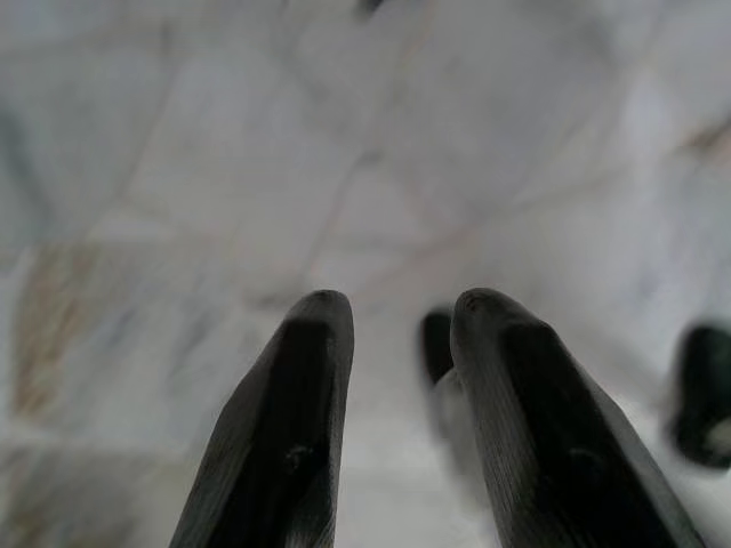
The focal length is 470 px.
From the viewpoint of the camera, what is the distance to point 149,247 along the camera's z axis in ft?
2.593

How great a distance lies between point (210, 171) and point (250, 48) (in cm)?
22.6

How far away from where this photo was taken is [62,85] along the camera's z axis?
828mm

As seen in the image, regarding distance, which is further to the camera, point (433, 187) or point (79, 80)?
point (79, 80)

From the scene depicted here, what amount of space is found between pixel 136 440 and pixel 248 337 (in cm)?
29.2

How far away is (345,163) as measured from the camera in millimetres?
721

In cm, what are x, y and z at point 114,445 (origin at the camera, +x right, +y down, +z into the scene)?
(-43.9, 29.7, 79.6)

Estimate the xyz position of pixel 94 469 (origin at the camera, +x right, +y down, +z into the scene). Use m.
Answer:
(-0.479, 0.342, 0.803)

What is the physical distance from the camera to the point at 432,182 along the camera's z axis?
688 mm

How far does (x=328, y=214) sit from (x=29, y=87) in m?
0.617

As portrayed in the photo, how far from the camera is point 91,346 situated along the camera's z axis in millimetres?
793

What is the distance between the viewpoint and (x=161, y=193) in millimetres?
798

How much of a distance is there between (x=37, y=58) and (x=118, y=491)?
787 millimetres

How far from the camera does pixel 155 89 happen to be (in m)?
0.811

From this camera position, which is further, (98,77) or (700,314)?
(98,77)

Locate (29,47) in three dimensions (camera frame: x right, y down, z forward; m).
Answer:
(-0.615, -0.411, 0.835)

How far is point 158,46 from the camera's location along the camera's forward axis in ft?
2.669

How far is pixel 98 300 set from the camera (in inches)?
31.32

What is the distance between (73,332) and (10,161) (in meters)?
0.336
